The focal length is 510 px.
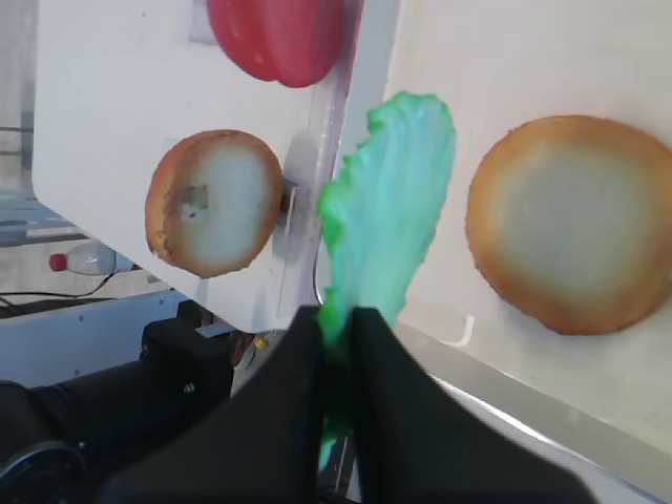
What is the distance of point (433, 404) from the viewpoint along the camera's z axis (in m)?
0.077

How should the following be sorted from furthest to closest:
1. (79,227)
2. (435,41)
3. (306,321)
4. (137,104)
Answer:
(79,227), (137,104), (435,41), (306,321)

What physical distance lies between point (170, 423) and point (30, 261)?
3255mm

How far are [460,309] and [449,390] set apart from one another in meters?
0.043

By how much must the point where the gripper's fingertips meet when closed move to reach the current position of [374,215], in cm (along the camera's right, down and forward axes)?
(0.9, -3.0, 0.7)

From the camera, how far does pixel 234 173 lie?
30.9 centimetres

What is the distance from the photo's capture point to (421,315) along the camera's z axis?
0.297 meters

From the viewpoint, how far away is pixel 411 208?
145 millimetres

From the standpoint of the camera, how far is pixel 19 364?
824 millimetres

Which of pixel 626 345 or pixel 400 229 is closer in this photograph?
pixel 400 229

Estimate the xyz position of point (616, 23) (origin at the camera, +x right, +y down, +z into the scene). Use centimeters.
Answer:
(12.1, -9.3, 22.6)

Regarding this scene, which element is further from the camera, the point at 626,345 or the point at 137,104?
the point at 137,104

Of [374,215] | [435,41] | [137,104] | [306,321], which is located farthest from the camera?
[137,104]

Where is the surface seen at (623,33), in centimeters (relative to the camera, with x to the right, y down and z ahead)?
(12.3, -8.8, 22.4)

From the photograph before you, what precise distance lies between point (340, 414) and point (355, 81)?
0.710 feet

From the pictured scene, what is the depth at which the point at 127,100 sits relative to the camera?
18.68 inches

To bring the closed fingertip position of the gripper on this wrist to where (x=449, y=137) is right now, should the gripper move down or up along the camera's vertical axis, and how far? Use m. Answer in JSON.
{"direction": "up", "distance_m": 0.056}

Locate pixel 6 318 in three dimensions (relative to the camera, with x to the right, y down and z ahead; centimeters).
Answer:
(-52.2, 13.0, 81.2)

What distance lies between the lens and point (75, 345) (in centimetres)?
88.4

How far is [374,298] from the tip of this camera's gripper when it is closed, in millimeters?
15

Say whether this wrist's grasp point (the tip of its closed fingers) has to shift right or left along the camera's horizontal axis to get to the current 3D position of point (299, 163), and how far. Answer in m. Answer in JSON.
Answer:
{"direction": "left", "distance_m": 0.026}

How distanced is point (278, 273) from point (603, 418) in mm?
220

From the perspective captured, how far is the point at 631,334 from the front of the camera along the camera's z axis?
0.229 metres

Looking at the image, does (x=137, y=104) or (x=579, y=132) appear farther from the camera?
(x=137, y=104)

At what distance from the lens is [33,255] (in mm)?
3152

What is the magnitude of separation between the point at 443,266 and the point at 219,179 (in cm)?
13.9

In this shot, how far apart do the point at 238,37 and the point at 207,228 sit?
0.357ft
